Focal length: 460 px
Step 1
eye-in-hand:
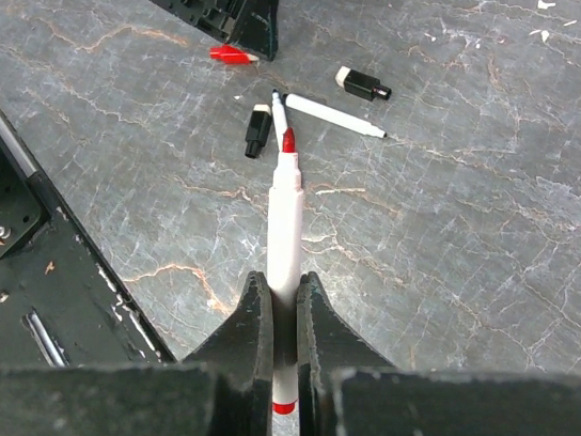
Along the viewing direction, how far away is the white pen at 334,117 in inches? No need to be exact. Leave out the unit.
13
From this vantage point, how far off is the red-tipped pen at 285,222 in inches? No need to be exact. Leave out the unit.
5
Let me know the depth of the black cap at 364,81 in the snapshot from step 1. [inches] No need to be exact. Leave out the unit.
13
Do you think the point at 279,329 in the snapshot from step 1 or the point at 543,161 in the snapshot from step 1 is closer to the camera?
point at 279,329 in the snapshot from step 1
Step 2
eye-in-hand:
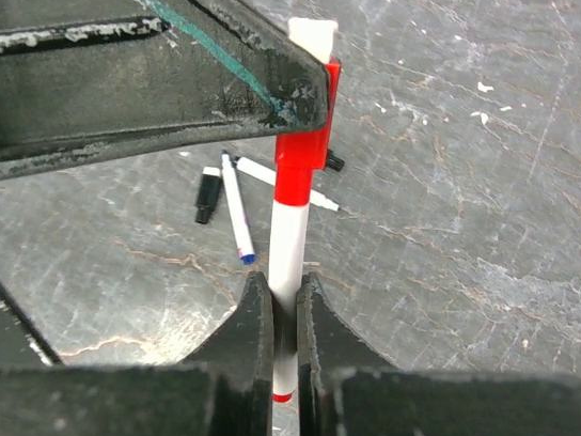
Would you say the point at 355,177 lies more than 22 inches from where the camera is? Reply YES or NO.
NO.
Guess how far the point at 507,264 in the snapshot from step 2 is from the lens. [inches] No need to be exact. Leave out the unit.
12
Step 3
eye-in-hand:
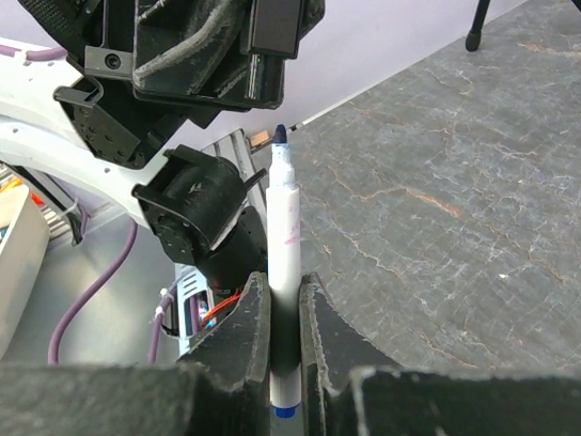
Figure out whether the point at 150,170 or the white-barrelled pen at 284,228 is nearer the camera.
white-barrelled pen at 284,228
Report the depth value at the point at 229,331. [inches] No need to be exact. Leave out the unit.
4
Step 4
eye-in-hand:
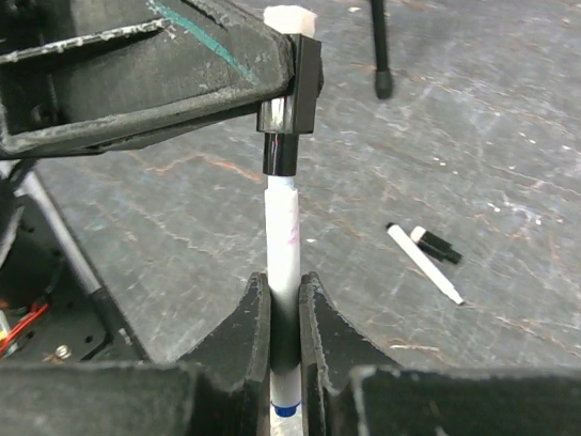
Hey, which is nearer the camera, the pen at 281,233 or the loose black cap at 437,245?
pen
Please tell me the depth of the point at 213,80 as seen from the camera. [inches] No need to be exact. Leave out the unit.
4
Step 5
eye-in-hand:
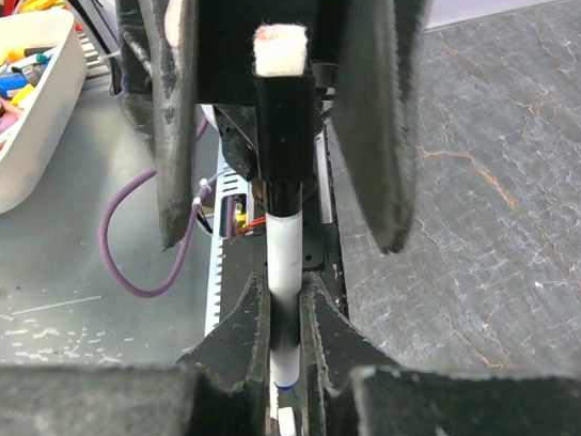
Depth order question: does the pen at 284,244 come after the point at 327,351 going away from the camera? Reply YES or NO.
YES.
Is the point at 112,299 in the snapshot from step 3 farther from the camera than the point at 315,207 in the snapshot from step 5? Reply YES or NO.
YES.
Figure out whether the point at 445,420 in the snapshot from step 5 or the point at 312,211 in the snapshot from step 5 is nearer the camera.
point at 445,420 in the snapshot from step 5
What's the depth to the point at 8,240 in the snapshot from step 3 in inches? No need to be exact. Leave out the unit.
24
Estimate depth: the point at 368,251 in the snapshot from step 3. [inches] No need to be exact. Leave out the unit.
17
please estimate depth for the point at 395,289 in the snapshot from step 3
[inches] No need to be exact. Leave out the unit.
16
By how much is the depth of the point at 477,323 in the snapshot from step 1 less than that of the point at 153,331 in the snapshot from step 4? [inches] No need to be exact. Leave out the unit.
4
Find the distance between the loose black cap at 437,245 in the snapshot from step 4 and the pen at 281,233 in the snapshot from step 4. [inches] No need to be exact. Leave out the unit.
10
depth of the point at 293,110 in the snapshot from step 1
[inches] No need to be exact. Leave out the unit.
14
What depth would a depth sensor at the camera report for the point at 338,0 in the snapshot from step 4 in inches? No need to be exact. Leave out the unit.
21
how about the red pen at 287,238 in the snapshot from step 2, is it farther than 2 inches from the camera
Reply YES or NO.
YES.
